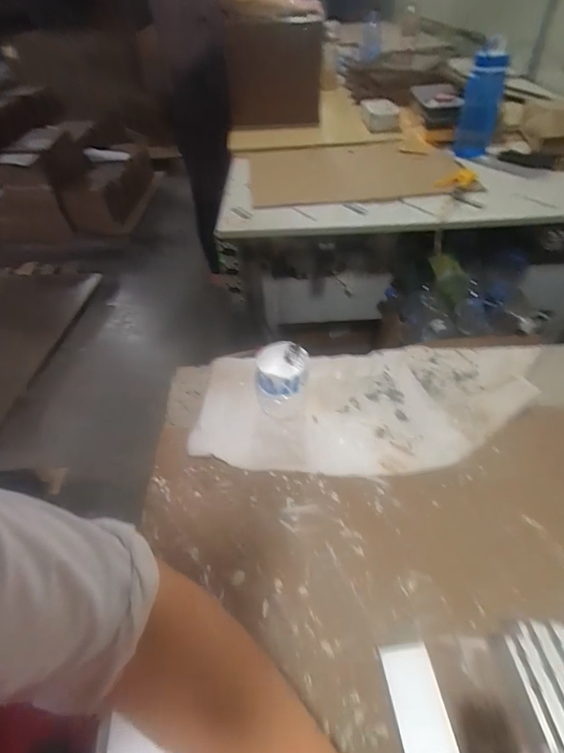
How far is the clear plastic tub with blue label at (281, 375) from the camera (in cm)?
52.5
